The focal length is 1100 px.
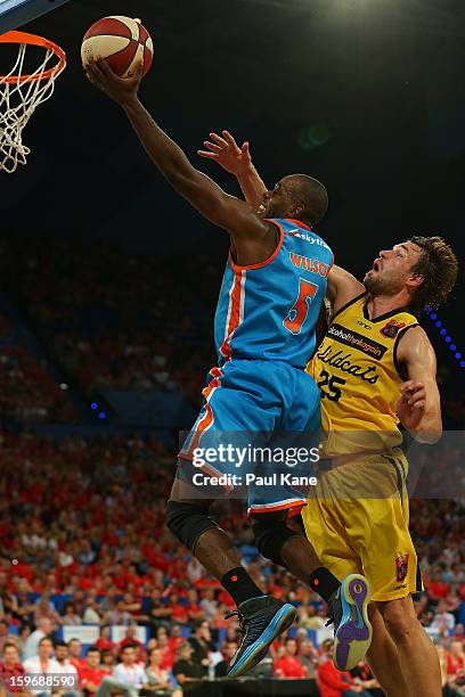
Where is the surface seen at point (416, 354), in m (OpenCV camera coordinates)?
(0.92, 0.03, 5.50)

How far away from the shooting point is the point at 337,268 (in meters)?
6.13

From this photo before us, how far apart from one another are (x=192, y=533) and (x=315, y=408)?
2.79 feet

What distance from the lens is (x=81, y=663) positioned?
11.3 metres

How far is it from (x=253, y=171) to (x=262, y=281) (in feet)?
3.43

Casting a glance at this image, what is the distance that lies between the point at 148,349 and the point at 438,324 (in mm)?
10425

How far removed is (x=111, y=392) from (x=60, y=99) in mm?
6029

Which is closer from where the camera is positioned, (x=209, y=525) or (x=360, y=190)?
(x=209, y=525)

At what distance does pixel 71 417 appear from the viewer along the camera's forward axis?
21859mm

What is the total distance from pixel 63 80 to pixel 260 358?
15.2m

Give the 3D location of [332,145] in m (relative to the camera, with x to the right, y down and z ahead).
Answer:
(1.76, -3.58, 19.42)

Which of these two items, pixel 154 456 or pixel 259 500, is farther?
pixel 154 456

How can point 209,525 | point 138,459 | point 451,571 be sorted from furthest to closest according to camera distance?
point 138,459
point 451,571
point 209,525

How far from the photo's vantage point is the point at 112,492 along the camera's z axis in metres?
19.3

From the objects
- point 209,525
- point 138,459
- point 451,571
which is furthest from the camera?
point 138,459

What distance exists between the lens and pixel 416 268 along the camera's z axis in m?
5.84

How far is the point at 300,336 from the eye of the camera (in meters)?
5.27

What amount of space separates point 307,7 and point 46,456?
29.0 feet

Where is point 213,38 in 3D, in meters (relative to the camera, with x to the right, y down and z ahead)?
(-0.32, -5.24, 18.61)

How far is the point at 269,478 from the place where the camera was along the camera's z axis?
512cm

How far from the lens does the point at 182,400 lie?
75.8 feet

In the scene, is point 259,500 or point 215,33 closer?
point 259,500

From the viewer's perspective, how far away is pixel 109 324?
24844mm
